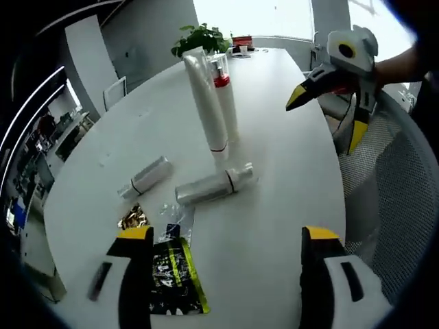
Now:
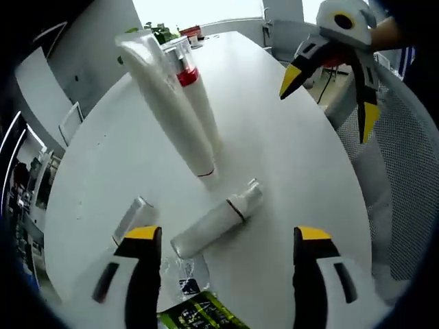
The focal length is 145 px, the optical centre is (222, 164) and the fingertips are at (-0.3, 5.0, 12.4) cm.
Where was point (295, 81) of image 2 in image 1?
[300, 98]
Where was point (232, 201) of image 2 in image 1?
[230, 173]
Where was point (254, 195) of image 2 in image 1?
[246, 174]
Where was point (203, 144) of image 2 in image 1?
[221, 130]
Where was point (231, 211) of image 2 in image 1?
[226, 180]
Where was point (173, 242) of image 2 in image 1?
[177, 189]
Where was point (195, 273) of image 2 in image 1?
[183, 221]
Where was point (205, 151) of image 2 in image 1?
[222, 135]
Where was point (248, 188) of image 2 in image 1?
[244, 168]
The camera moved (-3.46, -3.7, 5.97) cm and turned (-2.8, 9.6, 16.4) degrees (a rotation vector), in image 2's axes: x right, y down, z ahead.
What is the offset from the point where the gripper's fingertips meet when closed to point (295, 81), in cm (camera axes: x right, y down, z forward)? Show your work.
In image 1: (300, 98)
Lens distortion: too large to triangulate
Depth ≈ 14.2 cm
Right of the camera ≈ 9.2 cm
Down from the camera ≈ -10.4 cm
From the fingertips = (right, down, depth) - fingertips = (9.2, -10.4, 14.2) - (-0.3, 5.0, 12.4) = (9.5, -15.4, 1.8) cm
Between the fingers? no
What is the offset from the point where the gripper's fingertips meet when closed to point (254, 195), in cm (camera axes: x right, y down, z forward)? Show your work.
In image 1: (246, 174)
Lens distortion: small
Corrected for the turn = (246, 174) rotated by (2.8, -9.6, -16.4) degrees = (223, 163)
Disparity in y = 163 - 195 = -32 px
Pixels from centre = 163 - 164 = -1 px
Depth = (focal length · move down - pixels from centre · move ahead) / disparity = (145 · (-3.7) - (-1) · 5.97) / (-32) = (-536.5 - (-5.97)) / (-32) = -530.53 / (-32) = 16.6 cm
Right of the camera = (x - centre x) · depth / focal length = (254 - 222) · 16.6 / 145 = 3.7 cm
Down from the camera = (y - centre y) · depth / focal length = (195 - 164) · 16.6 / 145 = 3.5 cm
From the fingertips = (right, down, depth) - fingertips = (3.7, 3.5, 16.6) - (-0.3, 5.0, 12.4) = (4.0, -1.5, 4.2) cm
Between the fingers? no
